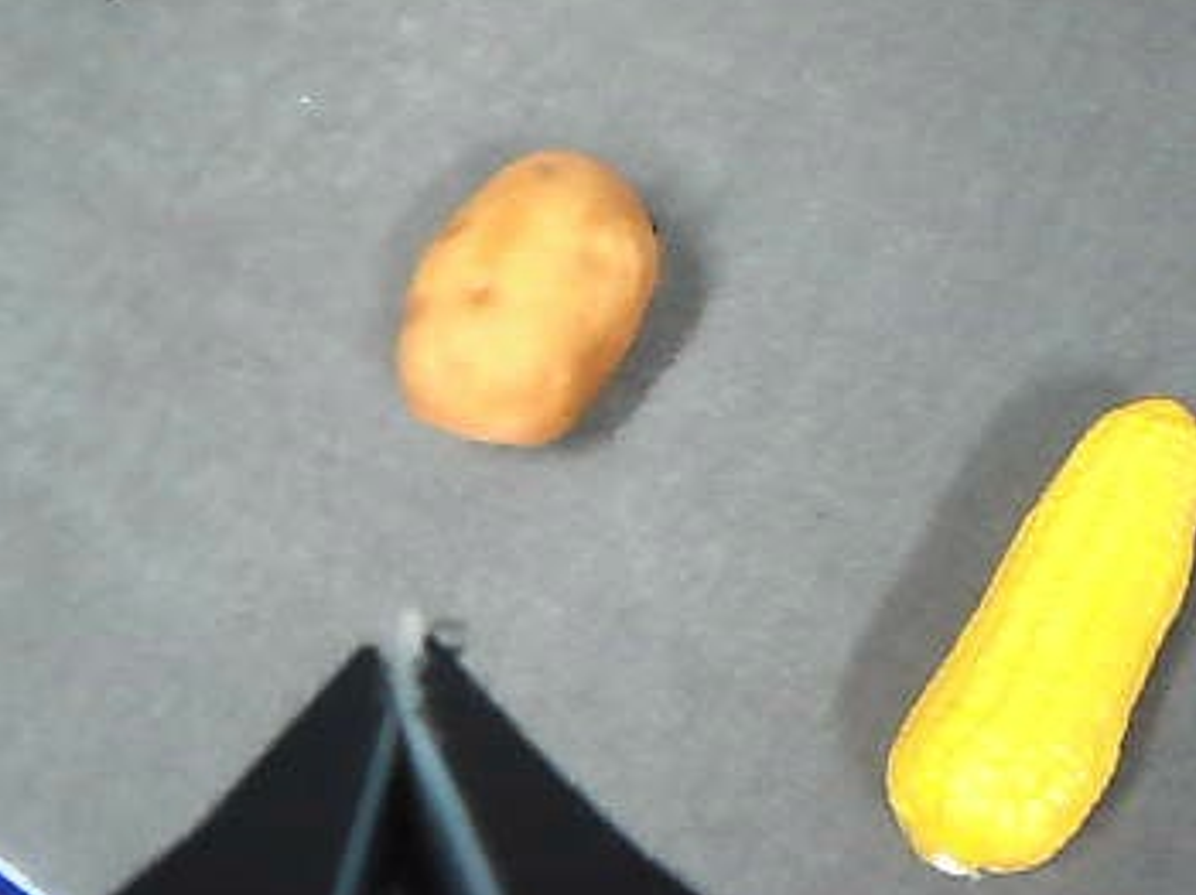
For an observer opposite the camera and looking at it, does the yellow corn cob appear to the right of the potato?
No

If this photo were flipped top-to-bottom, on which side of centre would the yellow corn cob be: left or right?
Right

